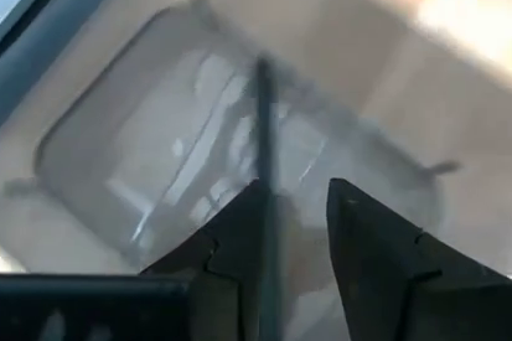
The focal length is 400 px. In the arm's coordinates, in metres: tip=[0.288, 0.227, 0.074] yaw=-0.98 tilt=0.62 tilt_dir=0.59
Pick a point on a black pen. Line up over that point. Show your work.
Black pen: at (262, 148)
Where the gripper would land: (285, 213)
Error right in the image ≈ -0.010 m
Error up in the image ≈ 0.031 m
Image right, in the arm's axes = (cos(yaw), sin(yaw)) = (cos(-0.98), sin(-0.98)) = (0.557, -0.830)
Image up, in the arm's axes = (-sin(yaw), cos(yaw)) = (0.830, 0.557)
Move = error right × image right + error up × image up = -0.010 × (0.557, -0.830) + 0.031 × (0.830, 0.557) = (0.020, 0.026) m
Target = tip + move = (0.288, 0.227) + (0.020, 0.026) = (0.308, 0.253) m
Length of the move = √(0.020² + 0.026²) = 0.033 m
Lined up to begin with (within 0.02 m)? 0.033 ≥ 0.02, so no
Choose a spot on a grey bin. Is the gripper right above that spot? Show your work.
Grey bin: at (233, 148)
Where the gripper would land: (285, 213)
Error right in the image ≈ -0.025 m
Error up in the image ≈ 0.031 m
Image right, in the arm's axes = (cos(yaw), sin(yaw)) = (cos(-0.98), sin(-0.98)) = (0.557, -0.830)
Image up, in the arm's axes = (-sin(yaw), cos(yaw)) = (0.830, 0.557)
Move = error right × image right + error up × image up = -0.025 × (0.557, -0.830) + 0.031 × (0.830, 0.557) = (0.012, 0.038) m
Target = tip + move = (0.288, 0.227) + (0.012, 0.038) = (0.300, 0.265) m
Length of the move = √(0.012² + 0.038²) = 0.040 m
Lined up (within 0.02 m)? 0.040 ≥ 0.02, so no
